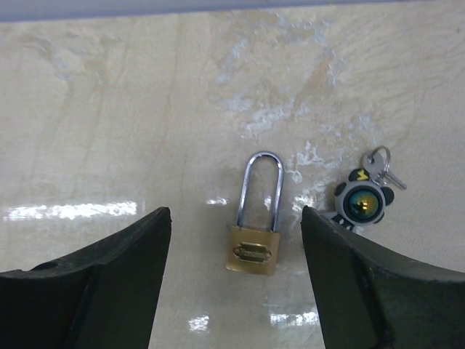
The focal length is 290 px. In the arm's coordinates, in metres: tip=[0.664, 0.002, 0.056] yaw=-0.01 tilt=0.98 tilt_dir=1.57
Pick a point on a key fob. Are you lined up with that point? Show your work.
Key fob: pixel (361, 202)
Where the gripper would land if lowered straight down: (236, 212)
Error right in the picture ~ 0.071 m
Error up in the picture ~ 0.006 m
Picture right, in the arm's axes = (cos(yaw), sin(yaw)) = (cos(-0.01), sin(-0.01)) = (1.000, -0.010)
Picture up, in the arm's axes = (-sin(yaw), cos(yaw)) = (0.010, 1.000)
Move = error right * picture right + error up * picture up = 0.071 * (1.000, -0.010) + 0.006 * (0.010, 1.000) = (0.071, 0.005) m
Target = tip + move = (0.664, 0.002) + (0.071, 0.005) = (0.735, 0.007) m
Distance to move = sqrt(0.071**2 + 0.005**2) = 0.071 m
Lined up (within 0.02 m)? 0.071 >= 0.02, so no
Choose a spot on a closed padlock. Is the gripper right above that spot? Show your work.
Closed padlock: pixel (252, 251)
Where the gripper would land if lowered straight down: (236, 212)
Error right in the picture ~ 0.009 m
Error up in the picture ~ -0.023 m
Picture right, in the arm's axes = (cos(yaw), sin(yaw)) = (cos(-0.01), sin(-0.01)) = (1.000, -0.010)
Picture up, in the arm's axes = (-sin(yaw), cos(yaw)) = (0.010, 1.000)
Move = error right * picture right + error up * picture up = 0.009 * (1.000, -0.010) + (-0.023) * (0.010, 1.000) = (0.009, -0.023) m
Target = tip + move = (0.664, 0.002) + (0.009, -0.023) = (0.673, -0.021) m
Distance to move = sqrt(0.009**2 + (-0.023)**2) = 0.025 m
Lined up (within 0.02 m)? 0.025 >= 0.02, so no
